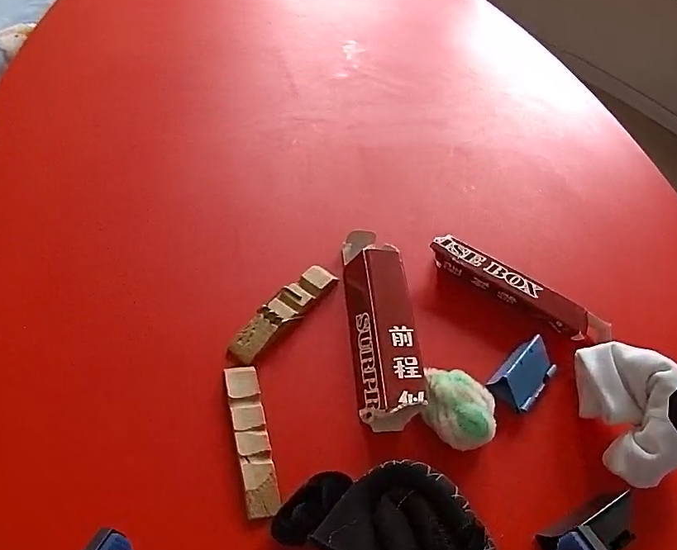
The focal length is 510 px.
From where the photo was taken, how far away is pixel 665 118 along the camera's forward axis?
1685mm

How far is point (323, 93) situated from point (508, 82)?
181 mm

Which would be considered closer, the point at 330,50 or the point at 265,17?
the point at 330,50

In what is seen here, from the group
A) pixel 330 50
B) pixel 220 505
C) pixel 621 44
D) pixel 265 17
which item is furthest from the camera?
pixel 621 44

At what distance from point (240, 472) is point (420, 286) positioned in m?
0.119

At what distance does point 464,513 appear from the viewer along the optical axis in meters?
0.123

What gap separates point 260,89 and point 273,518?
0.897 feet

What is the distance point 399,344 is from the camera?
19.2 cm

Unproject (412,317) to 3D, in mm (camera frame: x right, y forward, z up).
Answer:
(29, 202, -17)

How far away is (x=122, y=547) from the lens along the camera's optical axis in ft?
0.314

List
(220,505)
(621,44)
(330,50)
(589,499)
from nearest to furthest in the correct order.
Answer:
(220,505)
(589,499)
(330,50)
(621,44)

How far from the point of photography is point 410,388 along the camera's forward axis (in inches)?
7.08

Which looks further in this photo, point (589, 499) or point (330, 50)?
point (330, 50)

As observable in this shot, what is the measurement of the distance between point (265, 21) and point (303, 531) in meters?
0.415

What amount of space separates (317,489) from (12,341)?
0.143 m

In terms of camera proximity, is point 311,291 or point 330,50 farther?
point 330,50

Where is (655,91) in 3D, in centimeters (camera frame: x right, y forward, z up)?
(121.0, 163.9, 80.2)

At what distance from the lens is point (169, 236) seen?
0.231 meters

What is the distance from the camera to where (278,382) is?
19.0 centimetres

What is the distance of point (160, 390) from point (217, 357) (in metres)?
0.026

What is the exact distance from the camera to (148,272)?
215mm

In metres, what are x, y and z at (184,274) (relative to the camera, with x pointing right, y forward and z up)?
(-0.067, 0.217, 0.002)

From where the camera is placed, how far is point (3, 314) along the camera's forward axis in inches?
7.48
